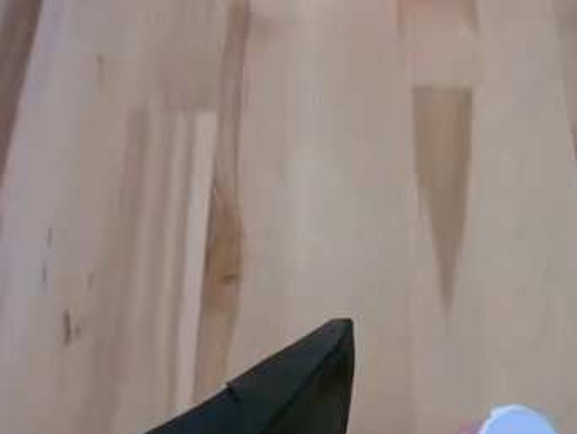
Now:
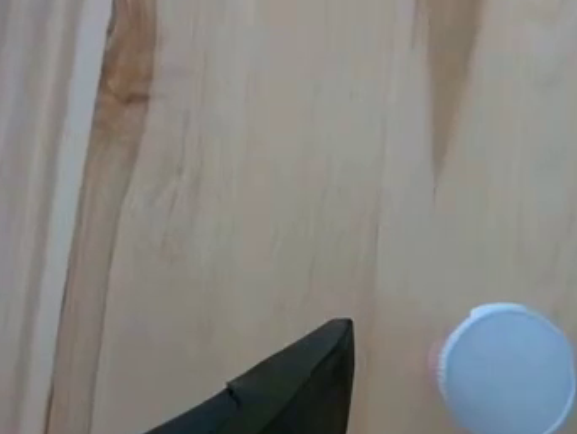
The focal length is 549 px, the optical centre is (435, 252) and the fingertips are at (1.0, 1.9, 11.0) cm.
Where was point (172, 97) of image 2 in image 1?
[256, 277]
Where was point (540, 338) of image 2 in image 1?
[541, 429]
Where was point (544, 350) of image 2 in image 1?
out of view
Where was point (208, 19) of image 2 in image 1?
[277, 217]
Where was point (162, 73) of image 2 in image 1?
[247, 260]
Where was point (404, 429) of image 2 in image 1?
out of view
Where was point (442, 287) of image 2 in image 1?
[463, 397]
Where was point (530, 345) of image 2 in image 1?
out of view
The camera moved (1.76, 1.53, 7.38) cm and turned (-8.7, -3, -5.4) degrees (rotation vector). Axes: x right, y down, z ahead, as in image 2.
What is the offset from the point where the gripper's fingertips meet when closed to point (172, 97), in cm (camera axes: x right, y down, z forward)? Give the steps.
Match in image 1: (256, 277)
Lens distortion: small
Without the rotation = (256, 277) rotated by (8.7, 3, 5.4) degrees = (289, 178)
Parallax in x = 289 - 172 = 117 px
Pixels from centre = 289 - 435 = -146 px
Depth = (focal length × move right - pixels from centre × move ahead) / parallax = (549 × 1.76 - (-146) × 7.38) / 117 = (966.24 - (-1077.48)) / 117 = 2043.72 / 117 = 17.5 cm
Right of the camera = (x - centre x) × depth / focal length = (172 - 435) × 17.5 / 549 = -8.4 cm
Down from the camera = (y - centre y) × depth / focal length = (97 - 252) × 17.5 / 549 = -4.9 cm
Offset = (right, down, depth) - fingertips = (-8.4, -4.9, 17.5) - (1.0, 1.9, 11.0) = (-9.4, -6.8, 6.5) cm
Between the fingers? no
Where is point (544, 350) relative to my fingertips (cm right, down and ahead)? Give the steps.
Match in image 1: out of view, so can't triangulate
Depth ≈ 10.8 cm
Right of the camera = (x - centre x) × depth / focal length = (544 - 435) × 10.8 / 549 = 2.1 cm
Down from the camera = (y - centre y) × depth / focal length = (350 - 252) × 10.8 / 549 = 1.9 cm
Offset = (right, down, depth) - fingertips = (2.1, 1.9, 10.8) - (1.0, 1.9, 11.0) = (1.1, 0.0, -0.2) cm
Between the fingers? yes
